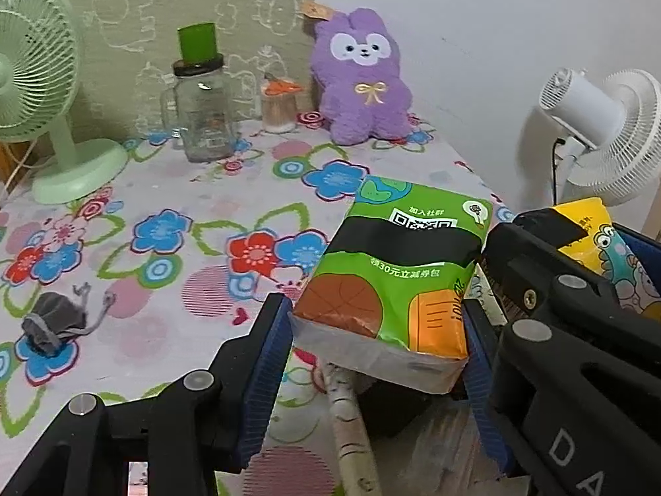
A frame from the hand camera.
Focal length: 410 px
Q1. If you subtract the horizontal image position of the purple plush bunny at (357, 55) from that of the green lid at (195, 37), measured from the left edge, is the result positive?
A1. No

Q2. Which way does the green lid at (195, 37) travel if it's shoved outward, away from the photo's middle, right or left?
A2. Left

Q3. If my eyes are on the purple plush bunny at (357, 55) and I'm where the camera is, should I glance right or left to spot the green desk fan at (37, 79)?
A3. Left

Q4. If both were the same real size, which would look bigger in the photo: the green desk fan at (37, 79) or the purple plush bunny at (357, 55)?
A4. The green desk fan

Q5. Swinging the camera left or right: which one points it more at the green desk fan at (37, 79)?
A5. Left

